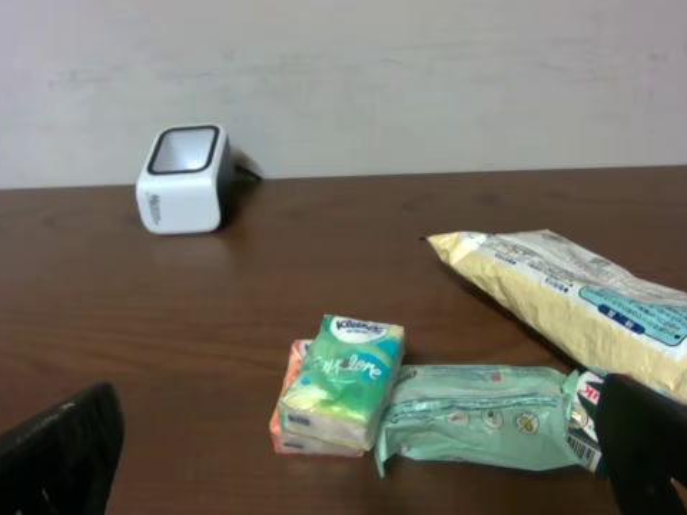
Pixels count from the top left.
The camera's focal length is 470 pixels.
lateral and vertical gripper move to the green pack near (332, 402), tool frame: 1 centimeter to the left, then 10 centimeters down
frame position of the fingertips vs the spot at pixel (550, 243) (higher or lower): lower
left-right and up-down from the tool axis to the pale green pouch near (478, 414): 7 centimeters to the right, then 11 centimeters down
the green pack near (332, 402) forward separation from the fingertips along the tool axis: 11 centimeters
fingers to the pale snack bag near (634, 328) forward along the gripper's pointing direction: 14 centimeters
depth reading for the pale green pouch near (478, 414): 25 centimeters
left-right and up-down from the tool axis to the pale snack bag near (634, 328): 15 centimeters to the right, then 7 centimeters down
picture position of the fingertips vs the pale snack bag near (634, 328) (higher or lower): lower
